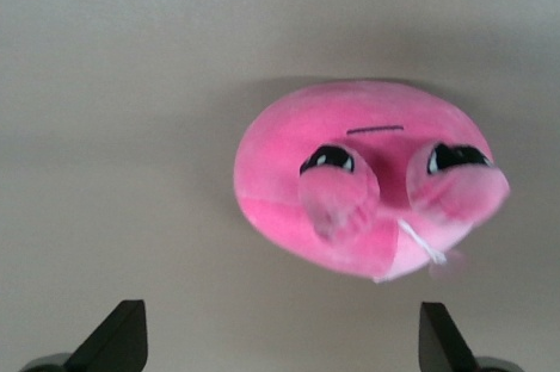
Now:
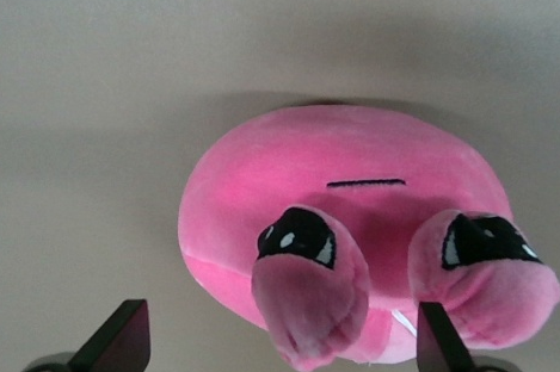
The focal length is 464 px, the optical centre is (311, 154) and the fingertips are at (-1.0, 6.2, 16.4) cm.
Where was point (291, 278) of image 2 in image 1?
[325, 178]
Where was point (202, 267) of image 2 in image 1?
[255, 205]
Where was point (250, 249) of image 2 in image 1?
[293, 183]
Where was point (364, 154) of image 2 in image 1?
[373, 109]
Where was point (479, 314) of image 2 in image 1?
[451, 199]
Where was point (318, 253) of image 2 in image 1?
[342, 164]
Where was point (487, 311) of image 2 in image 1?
[456, 197]
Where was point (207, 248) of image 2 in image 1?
[259, 188]
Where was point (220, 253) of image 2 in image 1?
[269, 190]
